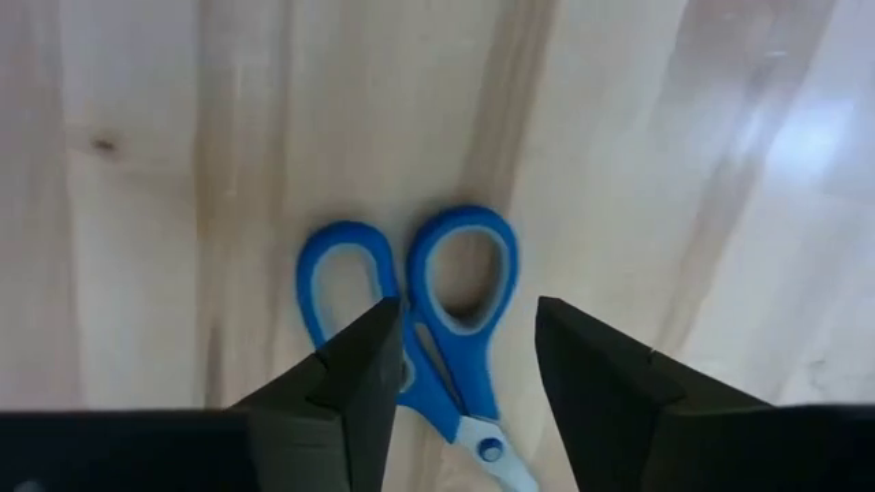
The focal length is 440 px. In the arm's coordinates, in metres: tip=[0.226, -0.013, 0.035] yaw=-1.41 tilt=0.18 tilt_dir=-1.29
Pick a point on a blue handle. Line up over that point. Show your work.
Blue handle: at (462, 340)
Going straight down, the gripper lands at: (441, 252)
Offset right in the image ≈ 0.007 m
Offset up in the image ≈ -0.031 m
Image right, in the arm's axes = (cos(yaw), sin(yaw)) = (cos(-1.41), sin(-1.41)) = (0.160, -0.987)
Image up, in the arm's axes = (-sin(yaw), cos(yaw)) = (0.987, 0.160)
Move = offset right * image right + offset up * image up = 0.007 * (0.160, -0.987) + (-0.031) * (0.987, 0.160) = (-0.029, -0.012) m
Goal = tip + move = (0.226, -0.013) + (-0.029, -0.012) = (0.197, -0.025) m
Distance to move = sqrt((-0.029)^2 + (-0.012)^2) = 0.031 m
Lined up to begin with (within 0.02 m)? 0.031 >= 0.02, so no
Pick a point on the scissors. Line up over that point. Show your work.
Scissors: at (462, 418)
Going straight down, the gripper lands at: (441, 252)
Offset right in the image ≈ 0.008 m
Offset up in the image ≈ -0.064 m
Image right, in the arm's axes = (cos(yaw), sin(yaw)) = (cos(-1.41), sin(-1.41)) = (0.160, -0.987)
Image up, in the arm's axes = (-sin(yaw), cos(yaw)) = (0.987, 0.160)
Move = offset right * image right + offset up * image up = 0.008 * (0.160, -0.987) + (-0.064) * (0.987, 0.160) = (-0.062, -0.018) m
Goal = tip + move = (0.226, -0.013) + (-0.062, -0.018) = (0.164, -0.031) m
Distance to move = sqrt((-0.062)^2 + (-0.018)^2) = 0.065 m
Lined up to begin with (within 0.02 m)? 0.065 >= 0.02, so no
